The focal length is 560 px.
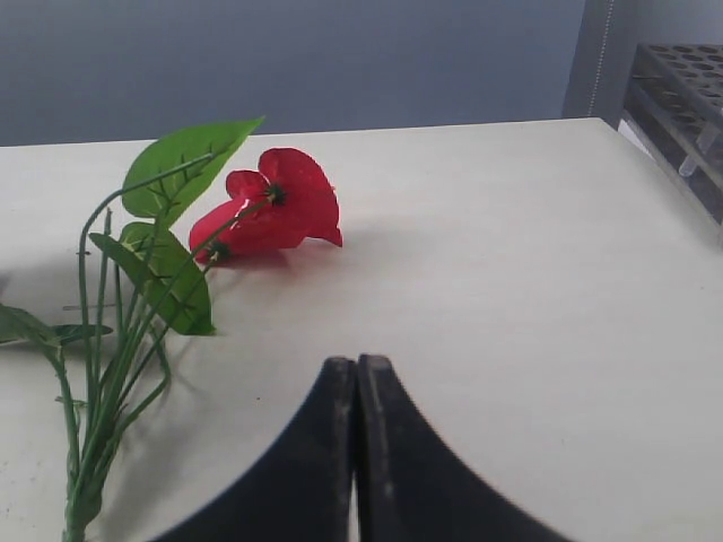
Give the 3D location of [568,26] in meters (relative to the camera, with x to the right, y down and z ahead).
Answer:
(0.345, -0.368, 0.928)

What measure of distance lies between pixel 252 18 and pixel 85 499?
79.7 centimetres

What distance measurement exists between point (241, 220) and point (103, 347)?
0.126 meters

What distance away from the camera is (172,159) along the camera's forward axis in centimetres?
37.2

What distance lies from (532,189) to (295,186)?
0.800 ft

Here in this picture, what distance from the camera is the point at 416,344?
1.203 ft

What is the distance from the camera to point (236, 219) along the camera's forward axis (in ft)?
1.345

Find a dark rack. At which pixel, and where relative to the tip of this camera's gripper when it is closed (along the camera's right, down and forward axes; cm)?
(684, 79), offset (28.9, -18.3, 38.1)

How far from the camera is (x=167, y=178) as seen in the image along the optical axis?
369 mm

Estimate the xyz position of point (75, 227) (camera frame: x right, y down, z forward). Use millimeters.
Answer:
(-256, -19, 505)

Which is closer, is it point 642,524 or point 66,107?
point 642,524

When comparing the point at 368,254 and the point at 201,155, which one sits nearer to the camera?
the point at 201,155

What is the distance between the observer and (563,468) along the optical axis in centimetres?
29.0

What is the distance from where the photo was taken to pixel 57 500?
28.1 centimetres

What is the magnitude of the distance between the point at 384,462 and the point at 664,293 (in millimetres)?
389

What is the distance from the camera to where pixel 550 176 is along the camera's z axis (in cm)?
55.2

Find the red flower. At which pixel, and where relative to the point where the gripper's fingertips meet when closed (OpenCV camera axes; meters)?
(277, 208), offset (-0.061, -0.062, 0.295)

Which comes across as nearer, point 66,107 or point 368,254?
point 368,254

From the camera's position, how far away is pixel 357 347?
0.368m
